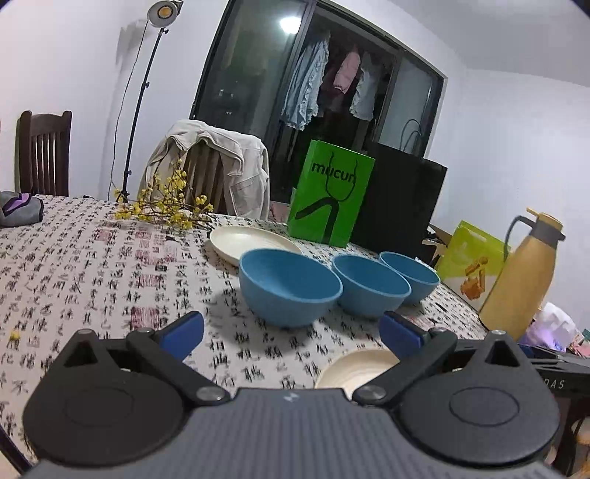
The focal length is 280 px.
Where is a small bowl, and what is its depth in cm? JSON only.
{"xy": [281, 300], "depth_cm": 32.6}
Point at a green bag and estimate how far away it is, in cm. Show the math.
Position in the image: (335, 177)
Endpoints: (297, 186), (360, 205)
Apparent size = √((360 − 297)² + (205 − 186)²) = 66 px
Actual size ≈ 18.6 cm
Depth = focal length × actual size / apparent size = 280 × 18.6 / 66 = 78.9 cm
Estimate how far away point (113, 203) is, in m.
0.625
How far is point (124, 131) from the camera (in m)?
1.432
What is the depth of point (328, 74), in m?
2.599
